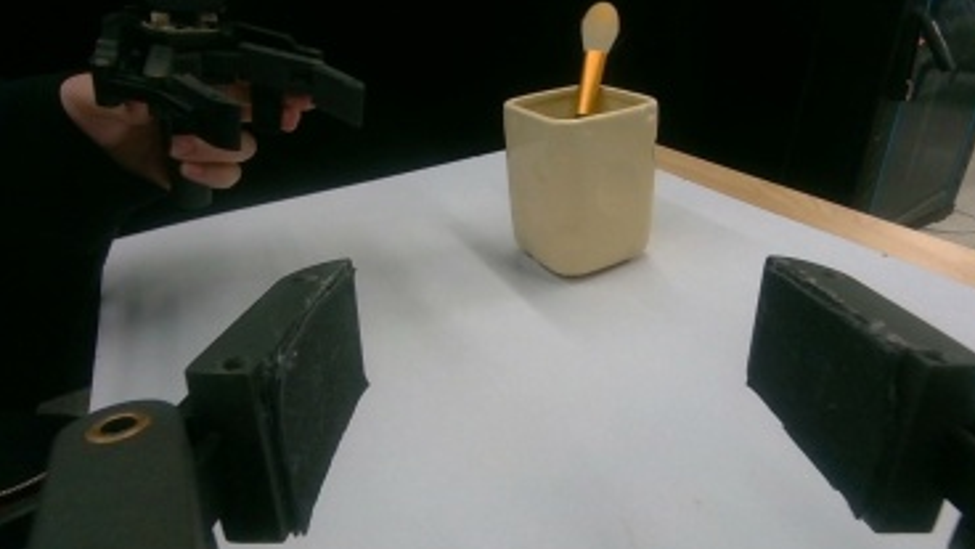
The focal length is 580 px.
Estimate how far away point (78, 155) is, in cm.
35.0
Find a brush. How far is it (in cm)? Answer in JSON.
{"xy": [597, 41], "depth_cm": 39.0}
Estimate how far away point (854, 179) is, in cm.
144.8
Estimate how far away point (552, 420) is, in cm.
28.6
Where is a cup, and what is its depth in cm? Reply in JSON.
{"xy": [581, 165], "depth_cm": 35.4}
